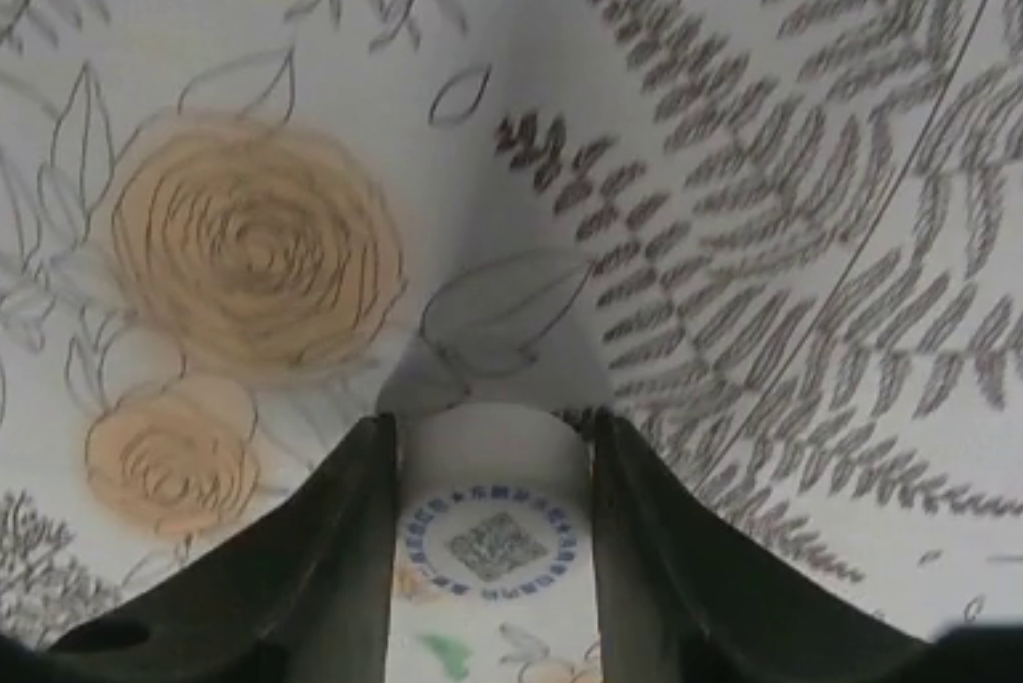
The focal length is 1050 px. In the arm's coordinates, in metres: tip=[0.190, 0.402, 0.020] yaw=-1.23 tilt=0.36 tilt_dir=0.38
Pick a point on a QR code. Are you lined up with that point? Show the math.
QR code: at (492, 548)
Spot straight below the gripper: (498, 440)
Gap right in the image ~ 0.000 m
Gap up in the image ~ -0.009 m
Image right, in the arm's axes = (cos(yaw), sin(yaw)) = (cos(-1.23), sin(-1.23)) = (0.334, -0.942)
Image up, in the arm's axes = (-sin(yaw), cos(yaw)) = (0.942, 0.334)
Move = gap right * image right + gap up * image up = 0.000 * (0.334, -0.942) + (-0.009) * (0.942, 0.334) = (-0.008, -0.003) m
Goal = tip + move = (0.190, 0.402) + (-0.008, -0.003) = (0.182, 0.399) m
Distance to move = sqrt((-0.008)**2 + (-0.003)**2) = 0.009 m
Lined up (within 0.02 m)? 0.009 < 0.02, so yes
